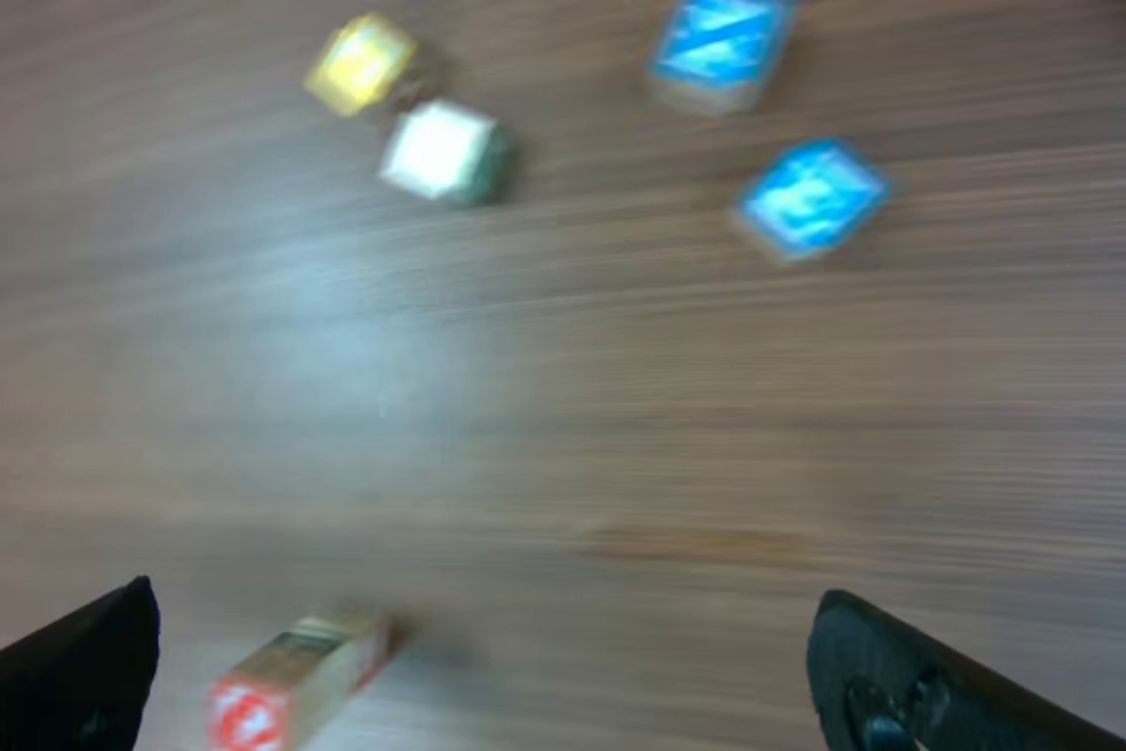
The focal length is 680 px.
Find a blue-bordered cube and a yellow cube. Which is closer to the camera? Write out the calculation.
Blue-bordered cube: at (820, 190), depth ≈ 23.3 cm
Yellow cube: at (372, 49), depth ≈ 28.5 cm
Compare the depths: 23.3 < 28.5
Closer to the camera: blue-bordered cube
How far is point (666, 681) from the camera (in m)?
0.284
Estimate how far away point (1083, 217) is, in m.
0.236
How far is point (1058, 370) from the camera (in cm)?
23.9
